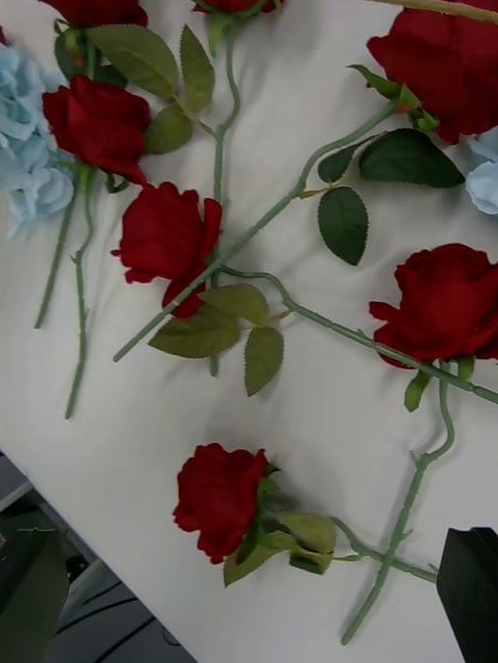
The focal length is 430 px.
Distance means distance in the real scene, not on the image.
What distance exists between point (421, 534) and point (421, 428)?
7.9 centimetres

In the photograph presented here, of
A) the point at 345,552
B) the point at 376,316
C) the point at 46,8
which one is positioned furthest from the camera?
the point at 46,8

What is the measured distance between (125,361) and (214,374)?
96 mm

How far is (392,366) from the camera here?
0.31 meters

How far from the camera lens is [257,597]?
0.37 meters

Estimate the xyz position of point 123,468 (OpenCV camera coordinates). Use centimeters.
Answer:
(-12.1, 13.3, 41.4)

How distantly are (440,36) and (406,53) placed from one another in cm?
1.8

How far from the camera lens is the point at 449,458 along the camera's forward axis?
11.78 inches

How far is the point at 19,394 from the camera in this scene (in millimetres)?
465

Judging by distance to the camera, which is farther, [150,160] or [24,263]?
[24,263]

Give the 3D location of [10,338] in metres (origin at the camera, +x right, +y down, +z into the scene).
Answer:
(-0.261, 0.008, 0.463)

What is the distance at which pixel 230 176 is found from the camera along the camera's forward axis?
1.133ft

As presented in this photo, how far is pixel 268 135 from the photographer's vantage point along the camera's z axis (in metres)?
0.33

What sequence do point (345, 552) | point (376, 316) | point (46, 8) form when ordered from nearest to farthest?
point (376, 316) → point (345, 552) → point (46, 8)

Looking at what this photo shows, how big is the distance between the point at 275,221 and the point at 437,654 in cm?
34.4

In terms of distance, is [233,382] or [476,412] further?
[233,382]

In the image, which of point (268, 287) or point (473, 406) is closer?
point (473, 406)

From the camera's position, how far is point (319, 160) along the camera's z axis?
31.4cm

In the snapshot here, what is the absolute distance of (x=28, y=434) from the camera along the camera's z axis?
464mm

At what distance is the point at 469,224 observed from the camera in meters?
0.28

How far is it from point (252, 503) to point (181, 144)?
292 millimetres

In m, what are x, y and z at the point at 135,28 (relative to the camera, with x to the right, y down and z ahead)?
(-0.086, -0.230, 0.319)

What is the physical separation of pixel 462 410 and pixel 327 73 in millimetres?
259
